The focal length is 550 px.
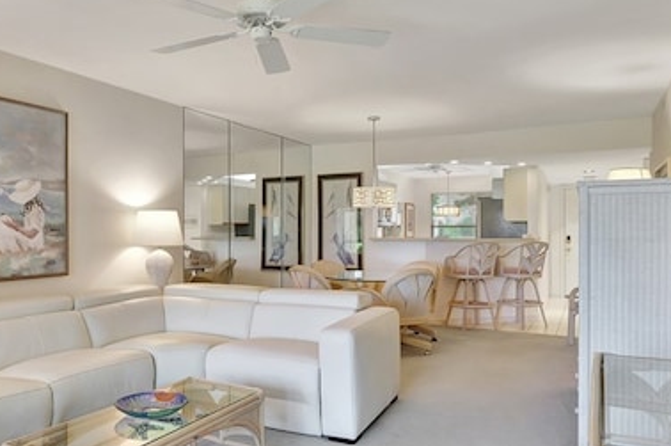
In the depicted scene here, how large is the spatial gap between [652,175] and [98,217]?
512 cm

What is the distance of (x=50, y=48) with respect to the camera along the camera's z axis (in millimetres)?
3430

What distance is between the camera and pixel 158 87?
448 centimetres

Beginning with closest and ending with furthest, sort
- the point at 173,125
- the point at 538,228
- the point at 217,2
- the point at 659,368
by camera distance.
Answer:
the point at 659,368 → the point at 217,2 → the point at 173,125 → the point at 538,228

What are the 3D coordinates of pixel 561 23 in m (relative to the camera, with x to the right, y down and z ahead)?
(1.27, -1.13, 3.36)

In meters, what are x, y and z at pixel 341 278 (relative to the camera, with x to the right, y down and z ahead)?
(0.04, 0.59, 5.88)

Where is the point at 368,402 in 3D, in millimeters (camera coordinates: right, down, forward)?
(179, 1053, 3232)

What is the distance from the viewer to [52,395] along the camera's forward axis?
2.52 m

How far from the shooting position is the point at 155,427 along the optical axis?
221 cm

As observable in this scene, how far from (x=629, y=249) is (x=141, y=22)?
2839 mm

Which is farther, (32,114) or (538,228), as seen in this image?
(538,228)

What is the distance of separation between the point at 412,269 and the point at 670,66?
8.27 feet

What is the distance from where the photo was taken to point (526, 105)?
5.39 meters

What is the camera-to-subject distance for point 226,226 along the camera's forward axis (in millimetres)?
5811

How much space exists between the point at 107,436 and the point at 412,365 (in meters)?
3.29

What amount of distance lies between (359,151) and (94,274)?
4.16 meters

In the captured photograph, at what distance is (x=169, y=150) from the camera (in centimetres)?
500

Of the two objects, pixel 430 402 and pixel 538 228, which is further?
pixel 538 228

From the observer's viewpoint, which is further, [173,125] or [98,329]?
[173,125]

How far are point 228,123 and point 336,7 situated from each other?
3.08 m

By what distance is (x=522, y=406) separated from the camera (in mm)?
3854

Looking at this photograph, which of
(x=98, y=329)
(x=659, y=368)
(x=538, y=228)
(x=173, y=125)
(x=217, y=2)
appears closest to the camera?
(x=659, y=368)

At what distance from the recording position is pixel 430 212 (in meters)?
9.63
